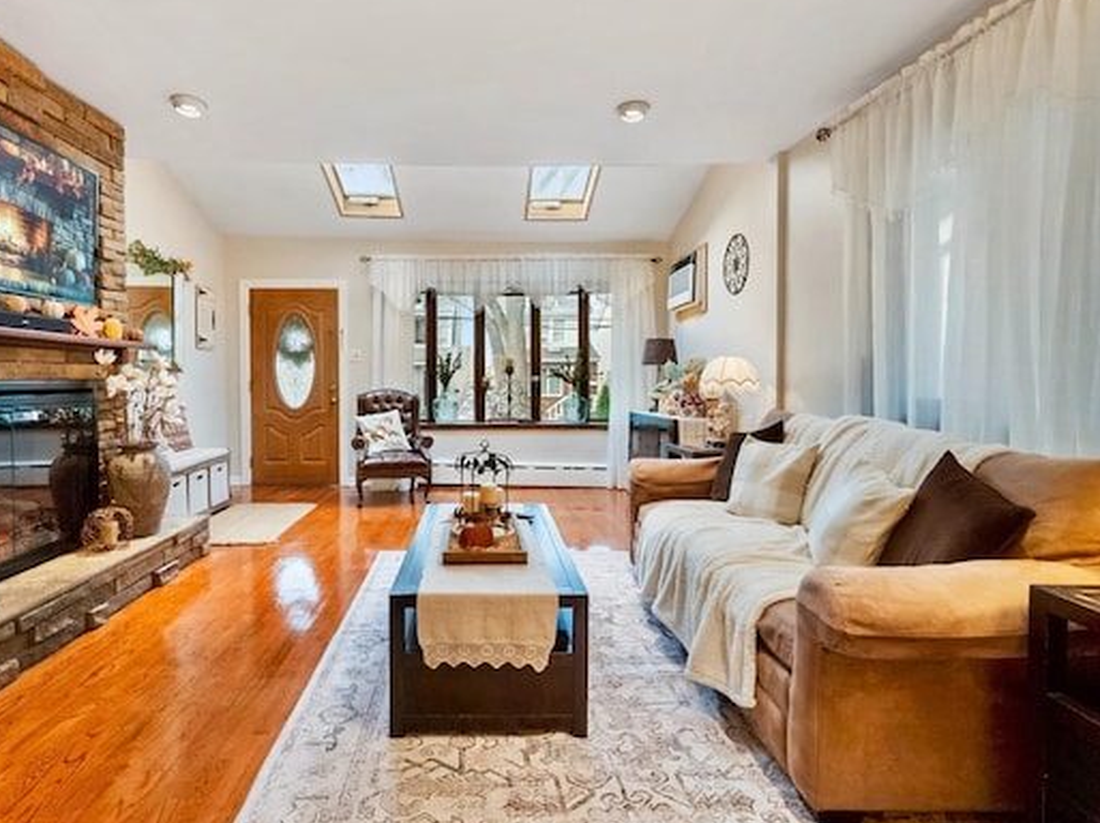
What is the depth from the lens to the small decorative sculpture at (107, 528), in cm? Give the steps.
Opposite edges: (81, 528), (134, 528)
Real size across the line of sight ≈ 25.6 cm
Size in the image = 134 − 81 = 53 px
Focal length ≈ 610 px
Distance = focal length × real size ÷ size in the image = 610 × 25.6 ÷ 53 = 294.6 cm
